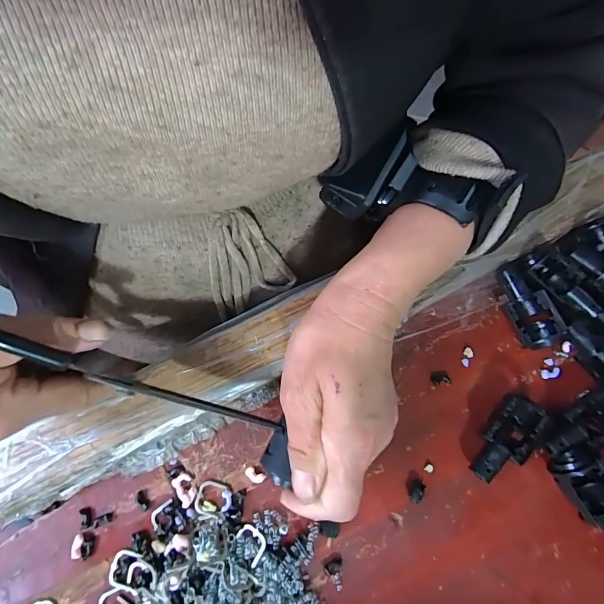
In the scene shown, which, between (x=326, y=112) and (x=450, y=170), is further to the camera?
(x=450, y=170)

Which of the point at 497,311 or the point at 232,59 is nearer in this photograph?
the point at 232,59

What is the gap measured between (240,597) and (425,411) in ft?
0.492

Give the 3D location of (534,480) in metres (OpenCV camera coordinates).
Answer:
(0.140, 0.108, 0.231)

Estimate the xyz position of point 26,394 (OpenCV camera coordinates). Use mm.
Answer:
(-131, 44, 169)

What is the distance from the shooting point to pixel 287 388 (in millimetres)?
174

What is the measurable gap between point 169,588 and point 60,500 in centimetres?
8.4

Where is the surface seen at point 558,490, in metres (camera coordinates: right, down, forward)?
(0.152, 0.112, 0.228)

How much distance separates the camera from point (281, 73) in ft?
0.358

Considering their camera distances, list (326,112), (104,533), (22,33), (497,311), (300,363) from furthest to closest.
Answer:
(497,311), (104,533), (300,363), (326,112), (22,33)

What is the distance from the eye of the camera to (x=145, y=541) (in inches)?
8.41

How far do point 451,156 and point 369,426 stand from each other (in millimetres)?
136

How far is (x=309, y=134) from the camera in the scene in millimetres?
130

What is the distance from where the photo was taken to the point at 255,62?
105 mm

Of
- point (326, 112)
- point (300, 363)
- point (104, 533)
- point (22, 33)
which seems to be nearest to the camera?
point (22, 33)

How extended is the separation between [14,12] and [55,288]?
19.6 cm

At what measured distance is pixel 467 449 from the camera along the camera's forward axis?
23.5cm

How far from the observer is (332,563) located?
0.214 metres

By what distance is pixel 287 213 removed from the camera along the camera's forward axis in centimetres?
23.7

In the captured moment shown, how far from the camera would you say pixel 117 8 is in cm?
9.3

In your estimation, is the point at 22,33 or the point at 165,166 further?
the point at 165,166

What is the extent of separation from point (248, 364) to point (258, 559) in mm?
109

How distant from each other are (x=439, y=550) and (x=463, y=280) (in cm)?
16.4
